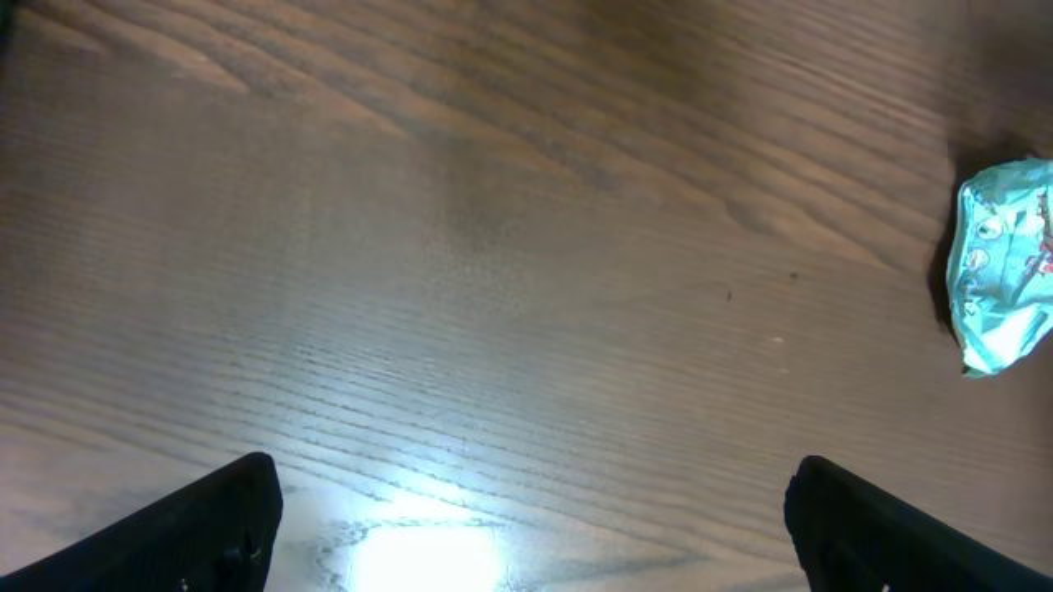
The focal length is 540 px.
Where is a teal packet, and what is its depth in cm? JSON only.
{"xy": [999, 265], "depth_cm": 27.8}
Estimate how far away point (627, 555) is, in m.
0.289
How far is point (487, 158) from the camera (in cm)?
26.1
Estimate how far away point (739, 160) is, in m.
0.279
